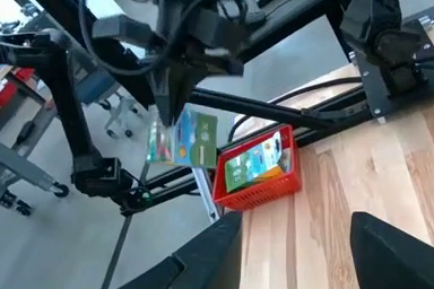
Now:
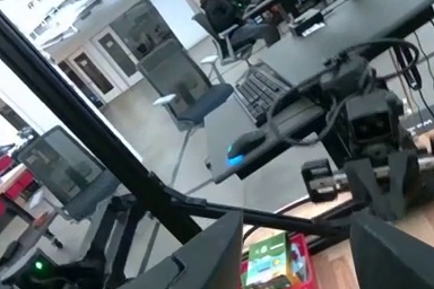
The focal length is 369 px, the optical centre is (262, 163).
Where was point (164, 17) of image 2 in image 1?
out of view
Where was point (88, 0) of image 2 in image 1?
out of view
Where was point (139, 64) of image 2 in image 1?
out of view
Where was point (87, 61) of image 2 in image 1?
out of view
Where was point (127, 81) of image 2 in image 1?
out of view
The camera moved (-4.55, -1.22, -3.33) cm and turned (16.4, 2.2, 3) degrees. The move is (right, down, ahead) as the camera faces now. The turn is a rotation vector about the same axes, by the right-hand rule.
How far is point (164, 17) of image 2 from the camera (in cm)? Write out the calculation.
In image 1: out of view, so can't triangulate
Estimated depth ≈ 512.4 cm
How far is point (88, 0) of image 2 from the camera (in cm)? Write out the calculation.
In image 1: out of view, so can't triangulate
Estimated depth ≈ 490.3 cm
